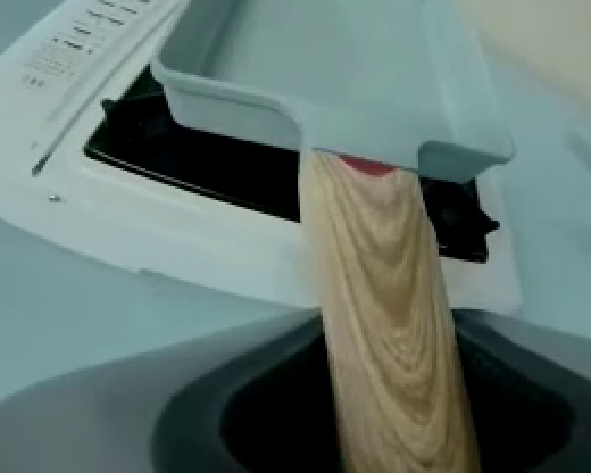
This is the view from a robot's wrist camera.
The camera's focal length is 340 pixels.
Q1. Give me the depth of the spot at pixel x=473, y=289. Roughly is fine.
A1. 18 centimetres

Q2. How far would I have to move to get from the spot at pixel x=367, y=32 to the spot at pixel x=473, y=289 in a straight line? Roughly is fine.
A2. 17 centimetres

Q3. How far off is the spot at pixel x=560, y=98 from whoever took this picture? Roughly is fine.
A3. 49 centimetres

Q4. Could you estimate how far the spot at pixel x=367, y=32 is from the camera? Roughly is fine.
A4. 19 centimetres

